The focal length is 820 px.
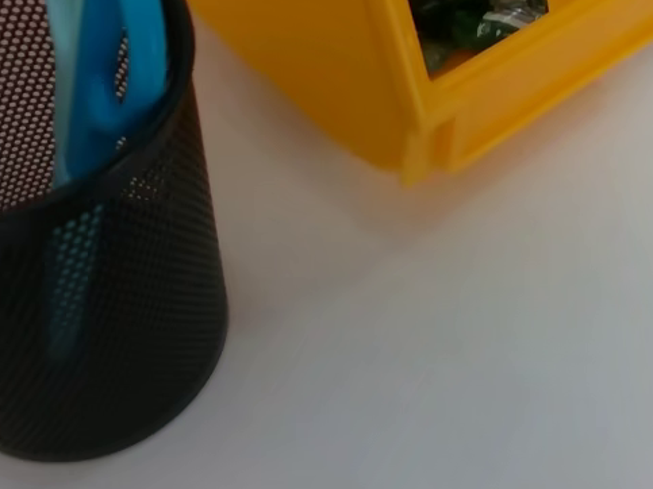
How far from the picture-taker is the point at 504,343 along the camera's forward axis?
23.3 centimetres

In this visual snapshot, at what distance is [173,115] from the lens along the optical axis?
0.470 ft

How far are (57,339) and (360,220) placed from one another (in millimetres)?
116

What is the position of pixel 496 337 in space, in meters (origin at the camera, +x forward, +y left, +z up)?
(0.234, -0.048, -0.026)

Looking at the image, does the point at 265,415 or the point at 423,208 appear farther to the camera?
the point at 423,208

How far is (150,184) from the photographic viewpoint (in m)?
0.147

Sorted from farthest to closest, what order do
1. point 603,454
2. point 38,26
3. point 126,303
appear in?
point 603,454 → point 38,26 → point 126,303

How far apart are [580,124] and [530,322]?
0.266ft

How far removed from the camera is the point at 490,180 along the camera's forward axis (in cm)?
26.6

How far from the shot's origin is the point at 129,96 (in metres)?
0.142

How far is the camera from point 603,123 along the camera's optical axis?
280 mm

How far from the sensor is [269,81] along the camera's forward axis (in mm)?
286

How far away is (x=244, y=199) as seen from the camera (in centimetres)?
26.0

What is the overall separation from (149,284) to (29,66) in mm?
72

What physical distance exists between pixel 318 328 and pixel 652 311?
0.319 ft

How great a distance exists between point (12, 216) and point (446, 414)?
132 mm

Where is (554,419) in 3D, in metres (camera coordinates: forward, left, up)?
(0.221, -0.061, -0.047)

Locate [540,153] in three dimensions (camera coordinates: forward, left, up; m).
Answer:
(0.272, -0.071, 0.030)

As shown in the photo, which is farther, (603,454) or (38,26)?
(603,454)

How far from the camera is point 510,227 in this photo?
0.838 ft

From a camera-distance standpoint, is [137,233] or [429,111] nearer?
[137,233]

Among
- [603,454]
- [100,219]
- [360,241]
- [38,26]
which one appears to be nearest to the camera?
[100,219]
